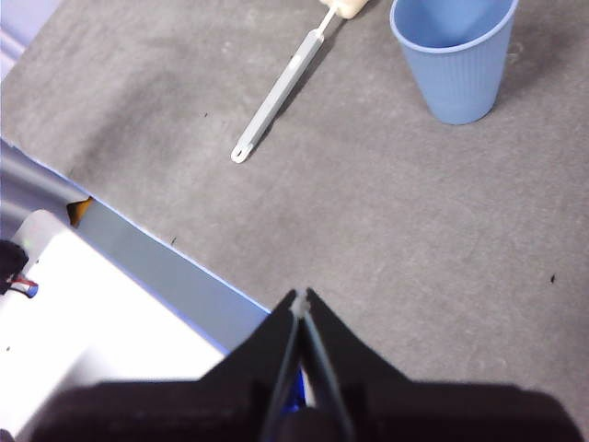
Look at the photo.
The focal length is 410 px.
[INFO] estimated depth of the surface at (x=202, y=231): 43.7cm
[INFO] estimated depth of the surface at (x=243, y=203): 42.8cm
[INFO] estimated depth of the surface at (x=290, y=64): 45.0cm
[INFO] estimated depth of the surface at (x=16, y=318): 50.1cm
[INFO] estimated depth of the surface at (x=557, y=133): 33.0cm
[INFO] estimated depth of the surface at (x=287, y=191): 41.3cm
